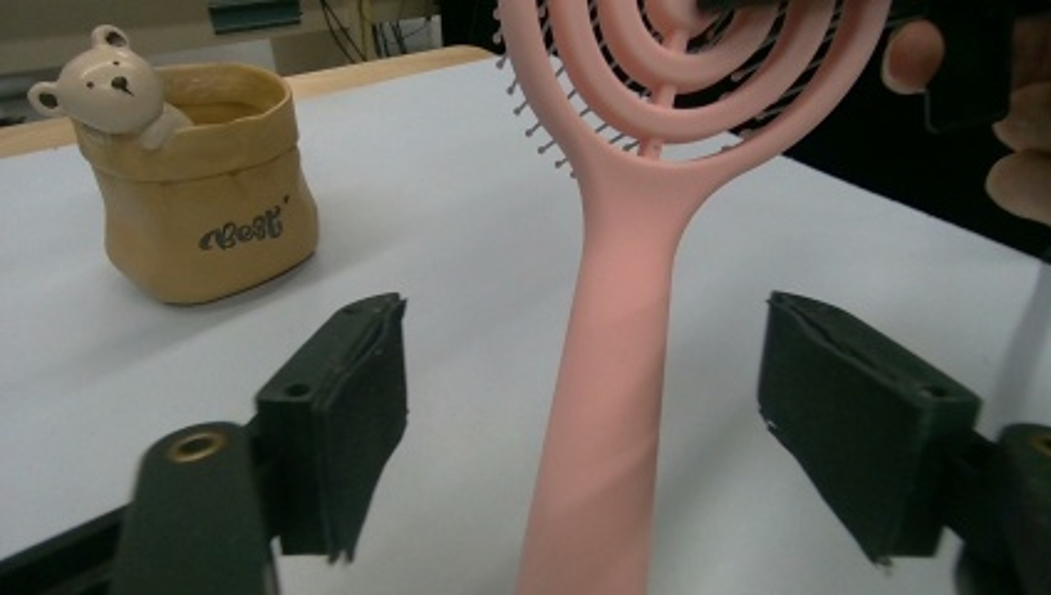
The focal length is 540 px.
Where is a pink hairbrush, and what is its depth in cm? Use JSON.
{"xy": [611, 92], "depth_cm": 10.1}
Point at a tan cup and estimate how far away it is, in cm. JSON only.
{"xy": [206, 197], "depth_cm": 20.3}
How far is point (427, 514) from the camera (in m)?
0.173
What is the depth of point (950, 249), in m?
0.326
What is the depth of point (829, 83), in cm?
10.1
